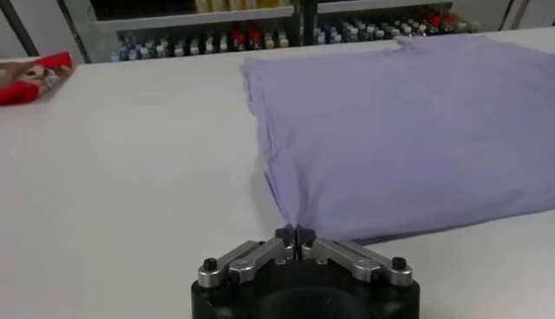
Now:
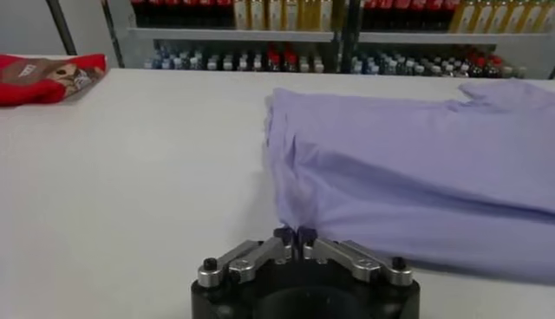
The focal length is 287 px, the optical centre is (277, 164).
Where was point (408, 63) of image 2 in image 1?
[369, 29]
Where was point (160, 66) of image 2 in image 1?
[127, 57]
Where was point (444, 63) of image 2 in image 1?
[403, 26]
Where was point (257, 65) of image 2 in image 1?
[224, 46]
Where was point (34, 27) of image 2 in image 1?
out of view
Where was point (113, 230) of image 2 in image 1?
[100, 195]
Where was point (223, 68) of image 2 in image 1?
[190, 52]
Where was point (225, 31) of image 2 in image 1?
[187, 16]
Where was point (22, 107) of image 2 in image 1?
[1, 109]
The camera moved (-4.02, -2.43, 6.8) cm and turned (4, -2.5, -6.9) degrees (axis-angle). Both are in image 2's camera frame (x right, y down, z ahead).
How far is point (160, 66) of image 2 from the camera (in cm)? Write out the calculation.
In image 1: (127, 57)
Lens distortion: small
Without the rotation = (127, 57) rotated by (-4, 2.5, 6.9) degrees = (158, 66)
Parallax in x = 158 - 160 = -2 px, too small to triangulate
Estimated depth ≈ 136.7 cm
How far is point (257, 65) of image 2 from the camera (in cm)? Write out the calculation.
In image 1: (224, 46)
Lens distortion: small
Without the rotation = (224, 46) rotated by (-4, 2.5, 6.9) degrees = (251, 65)
Parallax in x = 251 - 257 = -6 px, too small to triangulate
Estimated depth ≈ 133.3 cm
